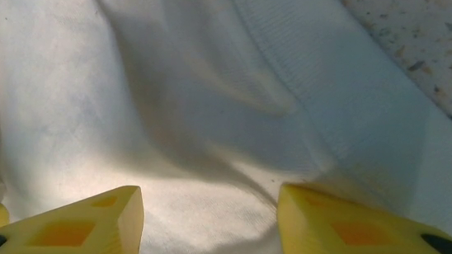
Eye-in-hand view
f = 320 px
> What offset, measured in the gripper's frame, separates the fingertips from the white t-shirt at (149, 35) in inches? Just the number. Use signs: + is right and down and forward.
(-0.7, -1.7, 0.9)
